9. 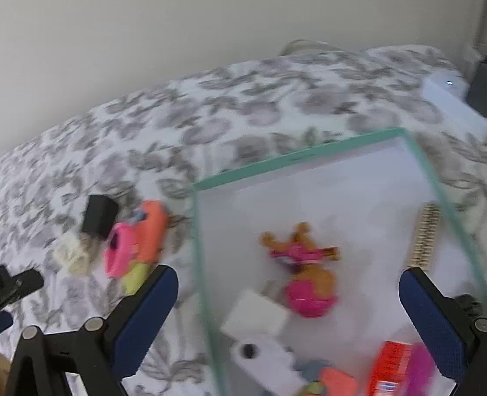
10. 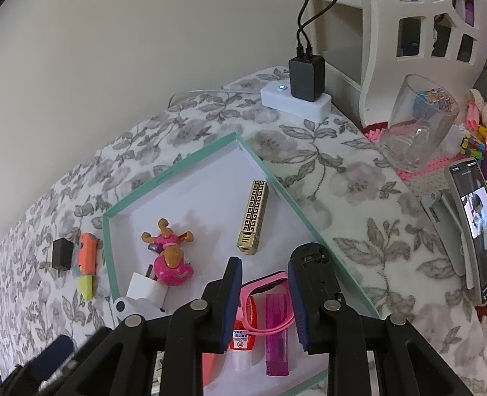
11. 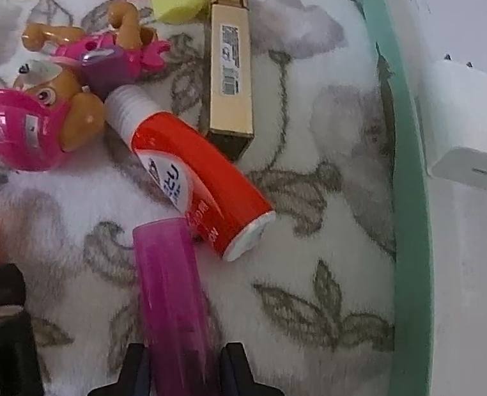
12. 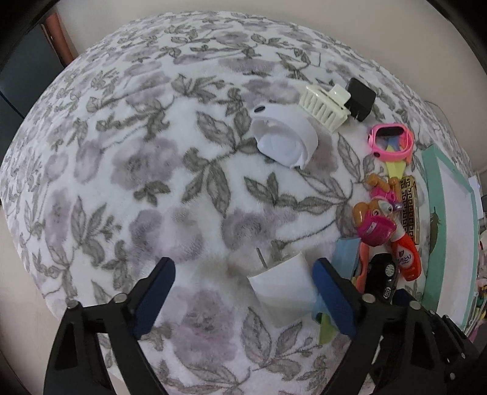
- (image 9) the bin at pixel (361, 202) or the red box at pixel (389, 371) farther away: The bin
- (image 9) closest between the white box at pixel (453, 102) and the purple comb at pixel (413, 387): The purple comb
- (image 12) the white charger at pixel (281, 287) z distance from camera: 0.111 metres
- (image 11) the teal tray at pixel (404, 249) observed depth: 0.127 metres
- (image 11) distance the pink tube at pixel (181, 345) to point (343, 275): 0.061 metres
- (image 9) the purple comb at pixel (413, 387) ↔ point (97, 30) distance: 0.659 metres
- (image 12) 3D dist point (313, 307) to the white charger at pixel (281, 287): 0.028 metres
